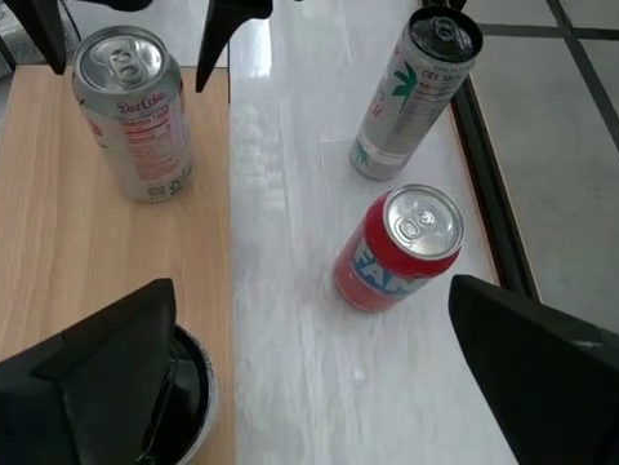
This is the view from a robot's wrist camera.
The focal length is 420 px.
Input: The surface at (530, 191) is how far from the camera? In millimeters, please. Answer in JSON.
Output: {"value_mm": 1536}
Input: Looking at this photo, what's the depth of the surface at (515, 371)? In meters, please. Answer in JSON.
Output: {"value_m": 0.089}
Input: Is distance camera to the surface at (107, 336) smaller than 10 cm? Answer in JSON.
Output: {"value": true}
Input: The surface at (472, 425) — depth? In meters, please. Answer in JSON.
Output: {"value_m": 0.350}
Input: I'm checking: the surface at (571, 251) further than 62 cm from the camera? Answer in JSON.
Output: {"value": true}
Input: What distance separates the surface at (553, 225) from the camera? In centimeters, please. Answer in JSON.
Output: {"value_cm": 149.4}
